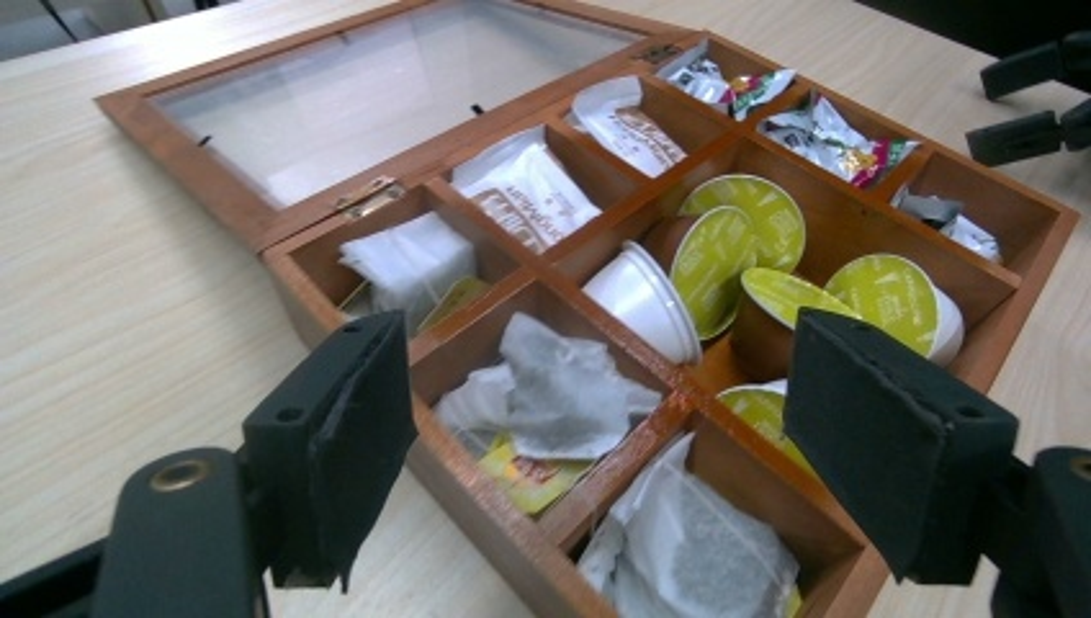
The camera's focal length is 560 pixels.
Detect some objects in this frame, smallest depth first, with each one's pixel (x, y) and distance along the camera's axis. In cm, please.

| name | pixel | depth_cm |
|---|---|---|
| white tea bag | [670, 544] | 15.4 |
| white tea bag | [567, 400] | 15.9 |
| white tea bag | [477, 410] | 17.1 |
| white tea bag | [410, 266] | 19.0 |
| white plastic cup | [631, 287] | 19.1 |
| wooden compartment box | [989, 243] | 24.1 |

